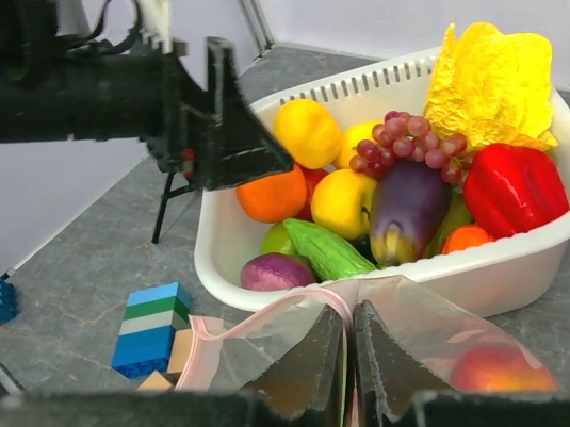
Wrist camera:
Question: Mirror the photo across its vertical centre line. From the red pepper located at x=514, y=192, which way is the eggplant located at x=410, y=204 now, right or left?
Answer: right

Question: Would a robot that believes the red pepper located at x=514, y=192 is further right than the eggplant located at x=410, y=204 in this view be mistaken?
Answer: no

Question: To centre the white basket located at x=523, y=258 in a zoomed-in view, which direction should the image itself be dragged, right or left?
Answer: left

